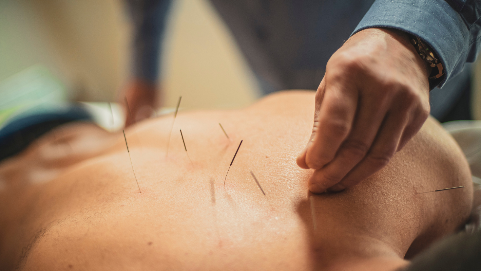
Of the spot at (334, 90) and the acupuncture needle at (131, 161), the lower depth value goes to the spot at (334, 90).
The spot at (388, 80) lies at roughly sixteen centimetres from the camera.
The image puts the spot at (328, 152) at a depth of seventeen centimetres.
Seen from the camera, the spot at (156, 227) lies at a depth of nineteen centimetres.
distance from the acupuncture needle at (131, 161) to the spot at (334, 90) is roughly seventeen centimetres
